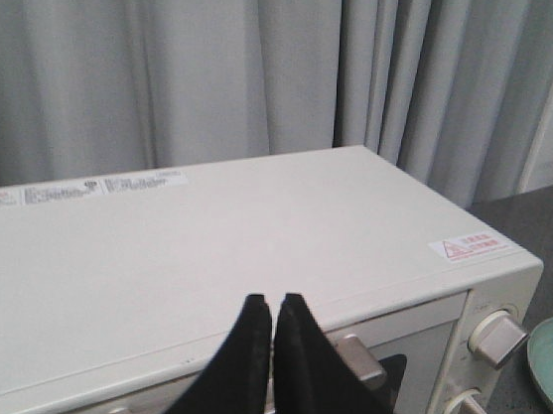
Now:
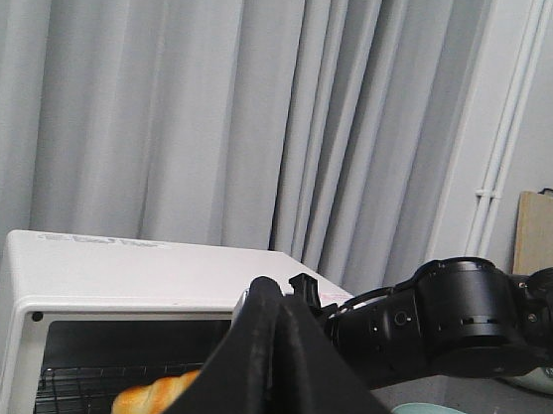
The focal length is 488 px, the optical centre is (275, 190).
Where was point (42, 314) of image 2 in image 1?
out of view
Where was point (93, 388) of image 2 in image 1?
hidden
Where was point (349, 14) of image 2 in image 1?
out of view
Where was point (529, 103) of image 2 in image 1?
out of view
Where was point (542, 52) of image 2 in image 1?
out of view
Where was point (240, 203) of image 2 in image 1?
[286, 69]
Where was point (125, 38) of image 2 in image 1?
out of view
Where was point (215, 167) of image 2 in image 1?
[240, 21]
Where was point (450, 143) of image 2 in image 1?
out of view
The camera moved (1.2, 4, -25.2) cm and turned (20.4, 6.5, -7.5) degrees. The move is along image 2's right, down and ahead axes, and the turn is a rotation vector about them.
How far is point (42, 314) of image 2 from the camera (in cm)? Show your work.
In image 1: out of view, so can't triangulate
Estimated depth: about 37.8 cm
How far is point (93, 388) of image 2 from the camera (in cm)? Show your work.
In image 1: hidden, so can't triangulate
Estimated depth: about 55.7 cm
